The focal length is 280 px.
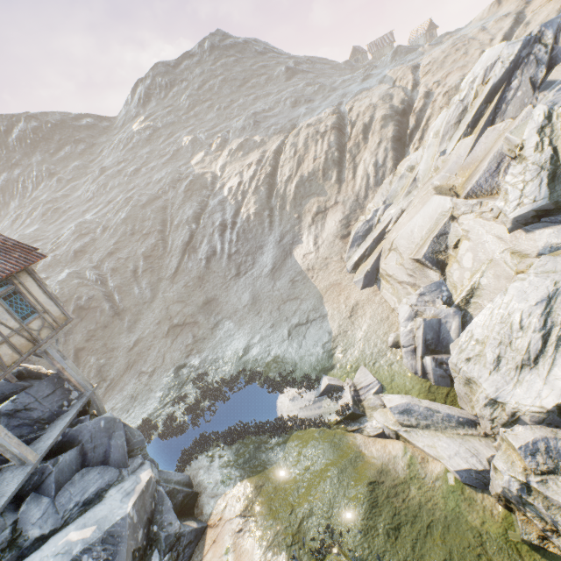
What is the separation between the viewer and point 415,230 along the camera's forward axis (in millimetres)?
18125

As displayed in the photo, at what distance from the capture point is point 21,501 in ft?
33.9

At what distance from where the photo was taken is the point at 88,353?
27.9m

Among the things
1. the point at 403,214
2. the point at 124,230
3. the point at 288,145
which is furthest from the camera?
the point at 124,230

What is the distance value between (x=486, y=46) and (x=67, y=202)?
249 feet

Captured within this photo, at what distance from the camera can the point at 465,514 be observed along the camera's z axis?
8.77m

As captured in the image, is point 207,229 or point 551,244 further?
point 207,229

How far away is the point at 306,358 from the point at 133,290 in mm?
24125

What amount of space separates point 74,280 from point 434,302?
39.7m

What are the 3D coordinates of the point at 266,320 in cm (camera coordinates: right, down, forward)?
(-123, 338, 2377)

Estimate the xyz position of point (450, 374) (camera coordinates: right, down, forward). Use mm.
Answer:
(7887, 4359, 12977)

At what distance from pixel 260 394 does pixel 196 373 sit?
6679 millimetres

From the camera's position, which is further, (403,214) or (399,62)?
(399,62)

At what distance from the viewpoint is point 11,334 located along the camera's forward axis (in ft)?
35.0

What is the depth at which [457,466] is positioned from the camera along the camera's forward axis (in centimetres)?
974

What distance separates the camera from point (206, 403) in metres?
19.4

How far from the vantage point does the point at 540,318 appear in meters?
9.64

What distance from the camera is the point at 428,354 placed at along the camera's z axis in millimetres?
14008

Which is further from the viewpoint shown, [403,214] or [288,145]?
[288,145]

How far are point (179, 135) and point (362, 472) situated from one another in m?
75.9

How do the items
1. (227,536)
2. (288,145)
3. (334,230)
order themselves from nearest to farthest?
(227,536), (334,230), (288,145)

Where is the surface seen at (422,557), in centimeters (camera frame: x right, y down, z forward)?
(414, 803, 815)

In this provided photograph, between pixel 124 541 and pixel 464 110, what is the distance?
26.8 m
